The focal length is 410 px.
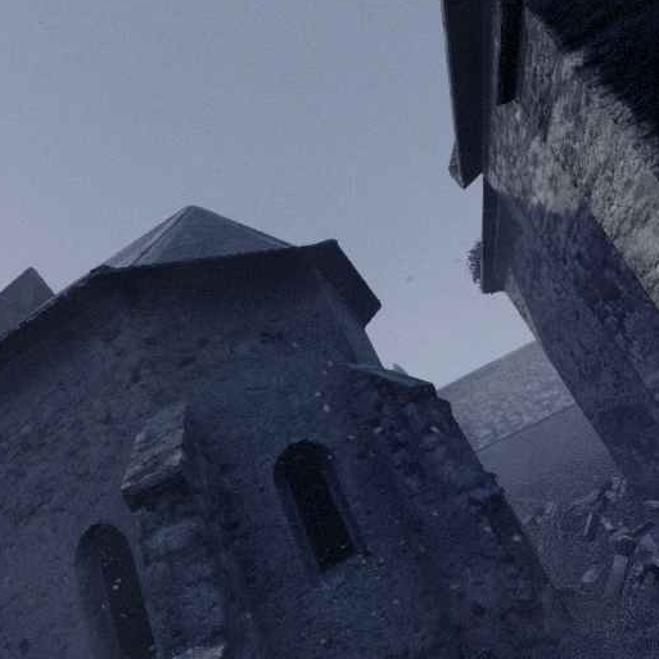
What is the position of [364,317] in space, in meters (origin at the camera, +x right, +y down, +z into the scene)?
(0.98, -0.28, 11.29)

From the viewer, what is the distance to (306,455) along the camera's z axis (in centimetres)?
635

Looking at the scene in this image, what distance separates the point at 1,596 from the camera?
6.06 meters

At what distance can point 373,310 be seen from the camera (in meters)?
11.1

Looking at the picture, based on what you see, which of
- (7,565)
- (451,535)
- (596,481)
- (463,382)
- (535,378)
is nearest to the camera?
(451,535)

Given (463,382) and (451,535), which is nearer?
(451,535)

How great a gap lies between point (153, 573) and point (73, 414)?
10.9 ft

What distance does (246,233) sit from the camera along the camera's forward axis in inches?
373

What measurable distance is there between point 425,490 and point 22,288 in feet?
44.3

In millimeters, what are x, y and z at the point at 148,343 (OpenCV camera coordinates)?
(-2749, 245, 6501)

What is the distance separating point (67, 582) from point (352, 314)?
7.22 meters

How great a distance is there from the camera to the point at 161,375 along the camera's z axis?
20.6ft

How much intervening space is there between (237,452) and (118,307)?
118 inches

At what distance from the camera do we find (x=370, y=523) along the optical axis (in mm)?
5910

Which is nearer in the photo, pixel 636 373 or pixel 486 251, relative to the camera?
pixel 636 373

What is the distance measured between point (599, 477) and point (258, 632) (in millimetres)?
12865

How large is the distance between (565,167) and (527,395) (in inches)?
1238

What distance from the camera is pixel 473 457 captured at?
28.7 feet

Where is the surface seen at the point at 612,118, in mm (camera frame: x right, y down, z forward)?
(1296, -957, 1874)

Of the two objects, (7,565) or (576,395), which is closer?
(7,565)

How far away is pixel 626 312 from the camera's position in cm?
464

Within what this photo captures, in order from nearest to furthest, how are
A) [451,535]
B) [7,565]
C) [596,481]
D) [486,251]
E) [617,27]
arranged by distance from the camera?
[617,27] < [451,535] < [7,565] < [486,251] < [596,481]

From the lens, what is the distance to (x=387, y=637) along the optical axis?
5172 millimetres
